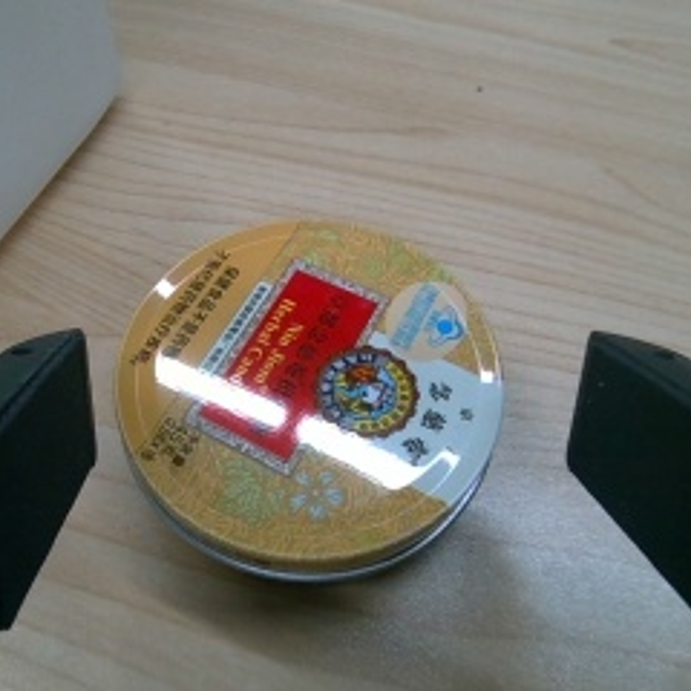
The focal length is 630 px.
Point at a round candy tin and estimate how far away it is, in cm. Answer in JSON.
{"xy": [309, 378], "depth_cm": 11.1}
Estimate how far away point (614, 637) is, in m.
0.11
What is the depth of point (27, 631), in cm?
11.3
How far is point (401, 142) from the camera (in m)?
0.18
